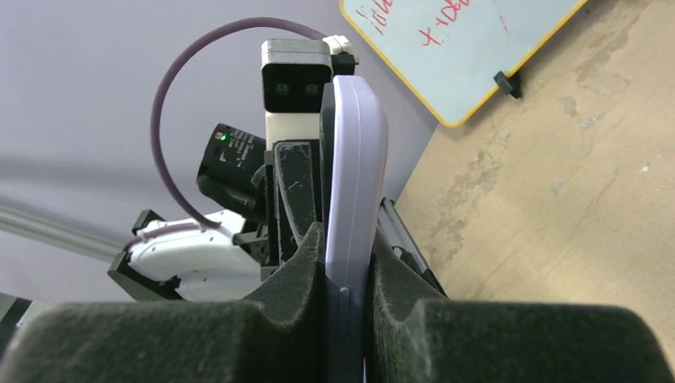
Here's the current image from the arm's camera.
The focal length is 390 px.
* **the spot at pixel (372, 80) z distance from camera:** 69.4 cm
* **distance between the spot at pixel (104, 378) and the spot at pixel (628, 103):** 41.9 cm
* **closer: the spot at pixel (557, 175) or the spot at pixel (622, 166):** The spot at pixel (622, 166)
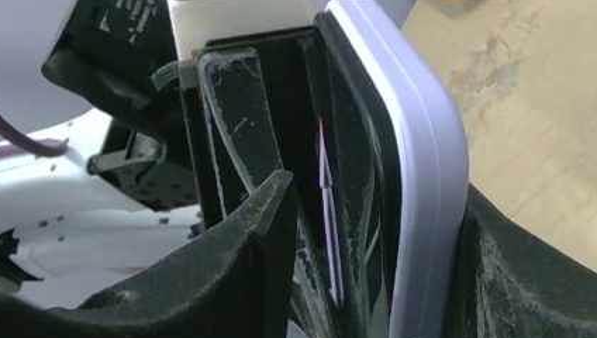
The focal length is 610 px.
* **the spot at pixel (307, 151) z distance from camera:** 23.8 cm
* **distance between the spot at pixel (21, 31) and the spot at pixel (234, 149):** 54.0 cm
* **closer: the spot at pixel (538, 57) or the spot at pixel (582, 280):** The spot at pixel (582, 280)
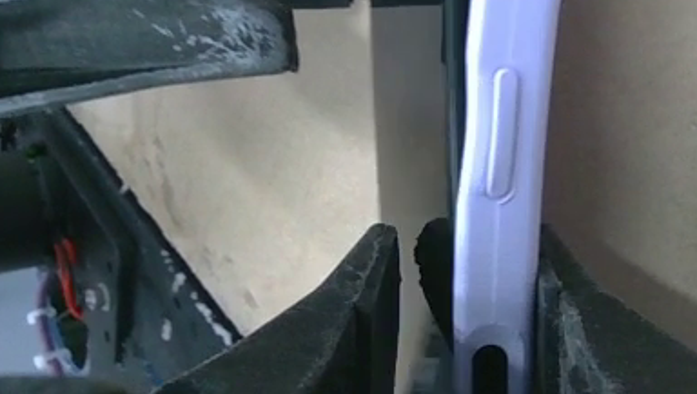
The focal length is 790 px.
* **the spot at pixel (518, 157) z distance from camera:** 10.6 cm
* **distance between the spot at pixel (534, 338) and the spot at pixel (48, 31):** 12.1 cm
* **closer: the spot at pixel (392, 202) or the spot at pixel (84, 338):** The spot at pixel (392, 202)
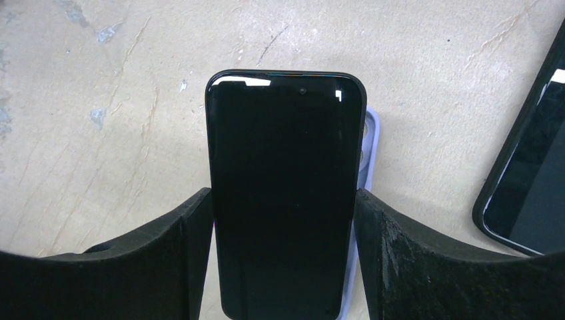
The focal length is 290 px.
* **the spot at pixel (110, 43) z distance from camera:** 23.9 cm
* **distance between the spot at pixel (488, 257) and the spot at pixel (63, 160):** 31.0 cm
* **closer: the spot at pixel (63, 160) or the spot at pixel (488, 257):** The spot at pixel (488, 257)
